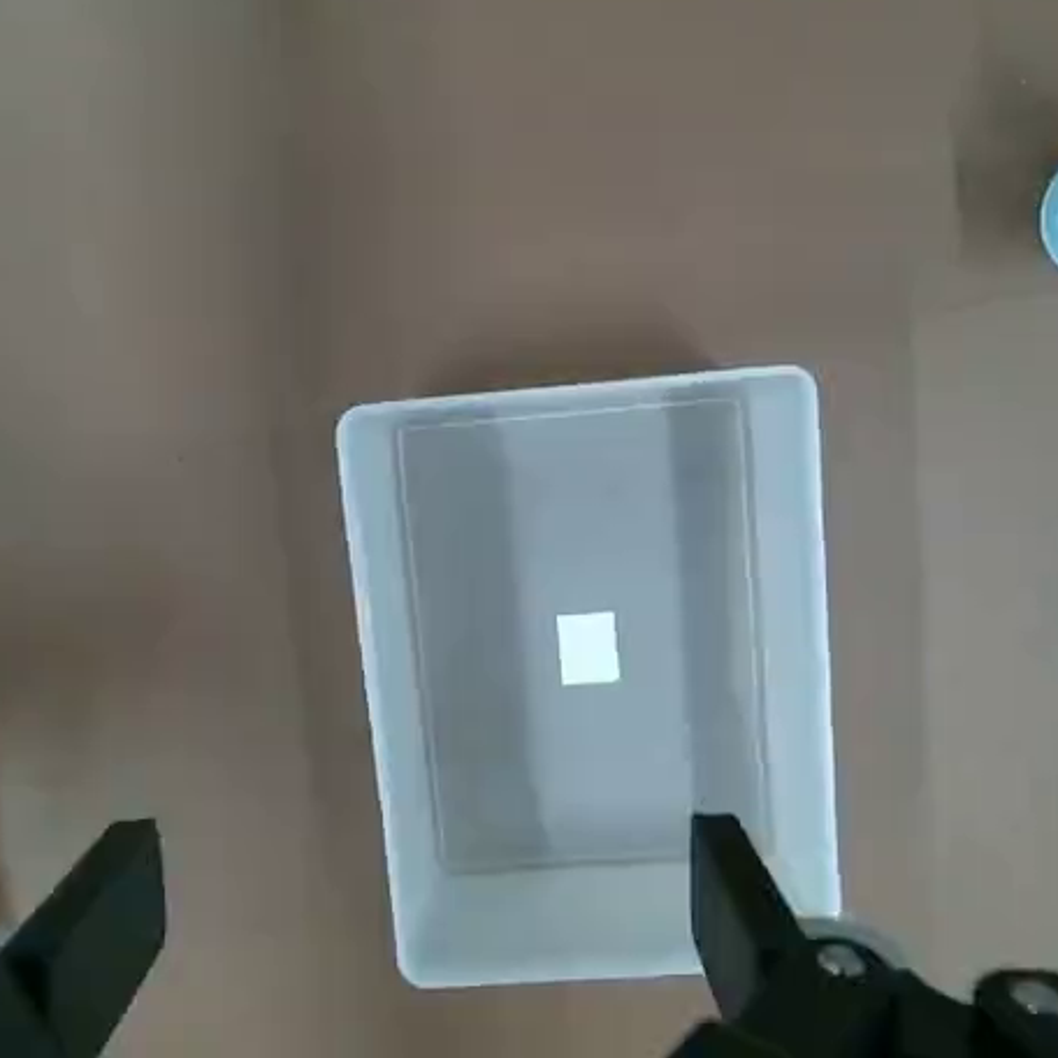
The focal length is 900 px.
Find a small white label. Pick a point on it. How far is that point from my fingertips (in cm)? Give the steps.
Where the fingertips would meet: at (434, 822), depth ≈ 15.6 cm
Small white label: at (585, 636), depth ≈ 56.4 cm
Ahead = object depth − fingertip depth = 56.4 − 15.6 = 40.8 cm
Right of the fingertips ≈ 7.3 cm
Down from the fingertips ≈ 2.6 cm
Distance = √(ahead² + right² + down²) = √(40.8² + 7.3² + 2.6²) = 41.5 cm
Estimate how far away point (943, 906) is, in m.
0.571
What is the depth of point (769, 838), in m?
0.572
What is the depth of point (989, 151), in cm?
51.4
